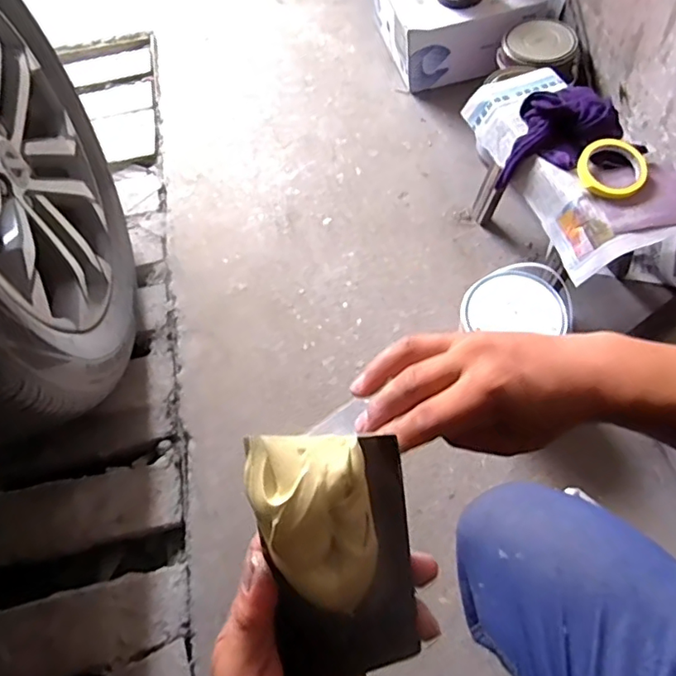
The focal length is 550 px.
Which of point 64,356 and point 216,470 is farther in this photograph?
point 216,470

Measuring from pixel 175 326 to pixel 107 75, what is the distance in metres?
0.802

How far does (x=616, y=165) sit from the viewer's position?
777 mm

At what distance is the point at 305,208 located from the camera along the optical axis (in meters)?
1.142

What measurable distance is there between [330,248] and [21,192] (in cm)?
51.8

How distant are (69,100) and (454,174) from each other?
764 millimetres

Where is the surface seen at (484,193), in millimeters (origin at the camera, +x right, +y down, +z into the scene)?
(290, -288, 1042)

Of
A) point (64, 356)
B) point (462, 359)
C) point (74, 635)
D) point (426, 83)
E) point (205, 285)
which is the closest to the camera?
point (462, 359)

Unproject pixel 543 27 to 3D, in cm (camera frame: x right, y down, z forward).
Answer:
(43.8, -66.3, 108.3)

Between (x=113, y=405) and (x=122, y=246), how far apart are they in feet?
1.028

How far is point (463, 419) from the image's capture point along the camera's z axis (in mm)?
305

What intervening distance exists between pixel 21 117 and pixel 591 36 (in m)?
1.073

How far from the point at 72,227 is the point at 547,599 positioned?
85.1cm

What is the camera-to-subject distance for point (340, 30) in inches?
57.01

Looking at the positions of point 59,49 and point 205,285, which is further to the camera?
point 59,49

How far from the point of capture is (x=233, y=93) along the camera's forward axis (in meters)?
1.359

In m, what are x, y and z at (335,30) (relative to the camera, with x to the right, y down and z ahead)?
(-0.005, -0.851, 1.451)

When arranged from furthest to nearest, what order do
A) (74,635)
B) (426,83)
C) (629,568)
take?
(426,83)
(74,635)
(629,568)

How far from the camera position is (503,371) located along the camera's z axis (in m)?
0.301

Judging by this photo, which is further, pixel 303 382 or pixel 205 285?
pixel 205 285

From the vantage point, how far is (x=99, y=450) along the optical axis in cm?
101.1

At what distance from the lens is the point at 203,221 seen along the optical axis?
3.764 feet

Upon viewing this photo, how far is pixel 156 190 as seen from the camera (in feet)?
4.069
